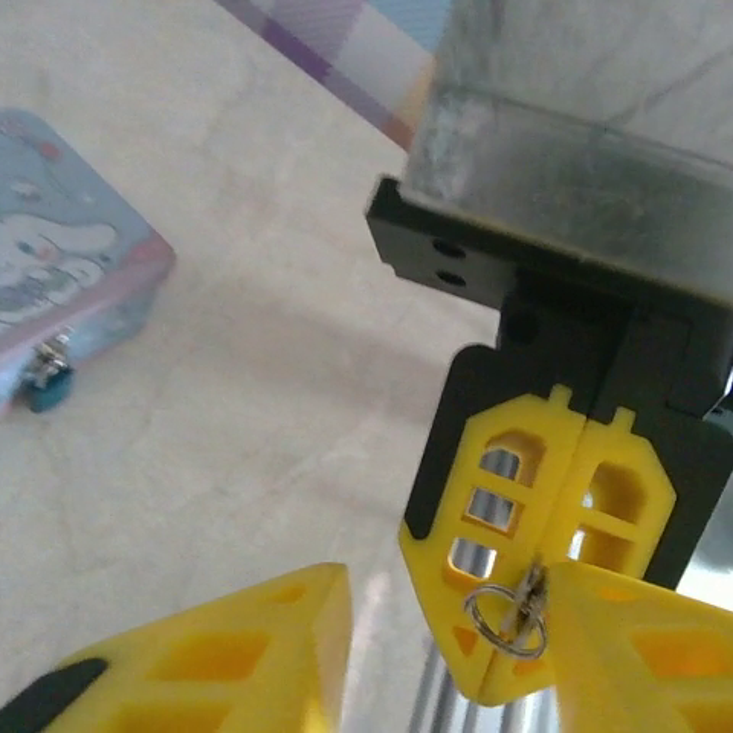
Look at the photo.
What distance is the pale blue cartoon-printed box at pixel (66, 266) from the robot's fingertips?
31.7 centimeters

